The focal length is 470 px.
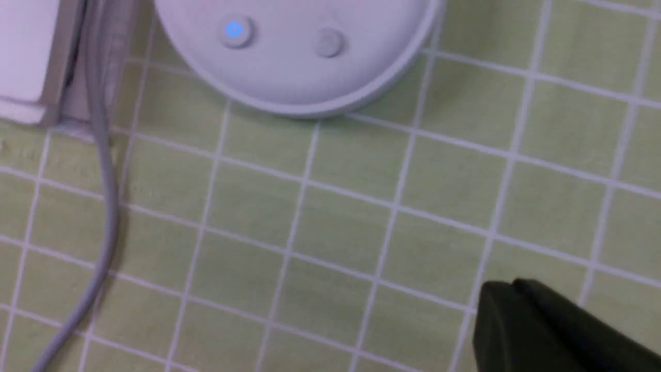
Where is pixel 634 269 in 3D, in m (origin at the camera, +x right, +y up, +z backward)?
(0.139, -0.036, -0.222)

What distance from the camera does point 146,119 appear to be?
0.816 ft

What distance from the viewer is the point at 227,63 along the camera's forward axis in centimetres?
21.2

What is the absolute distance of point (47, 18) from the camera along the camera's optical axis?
0.213 m

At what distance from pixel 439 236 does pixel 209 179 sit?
0.401ft

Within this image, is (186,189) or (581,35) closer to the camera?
(581,35)

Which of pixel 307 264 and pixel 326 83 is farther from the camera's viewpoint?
pixel 307 264

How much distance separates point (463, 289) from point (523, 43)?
122mm

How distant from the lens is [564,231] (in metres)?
0.225

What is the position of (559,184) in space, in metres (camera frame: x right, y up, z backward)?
(0.105, 0.005, -0.224)

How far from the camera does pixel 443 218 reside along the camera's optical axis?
0.232m

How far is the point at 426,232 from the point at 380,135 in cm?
5.4

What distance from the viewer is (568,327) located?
0.089 meters

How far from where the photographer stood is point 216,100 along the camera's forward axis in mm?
244

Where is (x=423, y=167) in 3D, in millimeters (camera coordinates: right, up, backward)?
(42, 13, -232)

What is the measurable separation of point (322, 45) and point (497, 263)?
13.2 centimetres

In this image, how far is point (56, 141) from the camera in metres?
0.256

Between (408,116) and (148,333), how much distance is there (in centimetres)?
18.0

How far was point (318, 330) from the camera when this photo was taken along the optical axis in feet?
0.799

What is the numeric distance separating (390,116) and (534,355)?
0.165 meters
